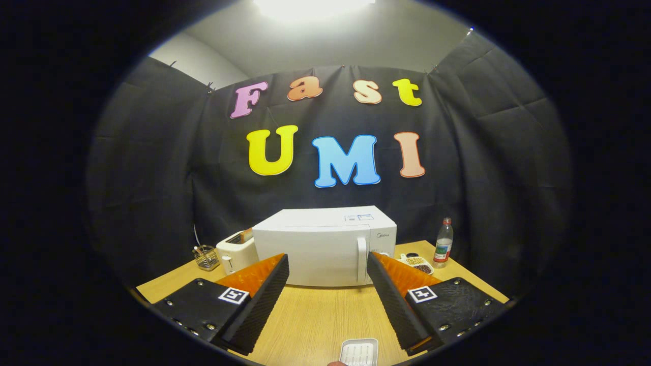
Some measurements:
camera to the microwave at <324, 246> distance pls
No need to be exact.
40 centimeters
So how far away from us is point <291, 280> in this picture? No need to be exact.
43 centimeters
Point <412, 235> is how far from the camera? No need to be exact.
79 centimeters
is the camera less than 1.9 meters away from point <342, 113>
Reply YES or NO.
YES
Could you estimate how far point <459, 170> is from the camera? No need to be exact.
72 centimeters
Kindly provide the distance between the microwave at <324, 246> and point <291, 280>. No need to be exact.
18 centimeters
